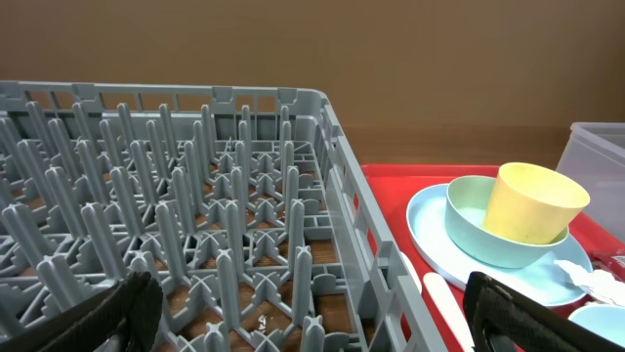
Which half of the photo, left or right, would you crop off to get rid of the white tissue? Right.
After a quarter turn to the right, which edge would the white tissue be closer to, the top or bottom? Bottom.
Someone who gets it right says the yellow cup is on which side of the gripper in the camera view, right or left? Right.
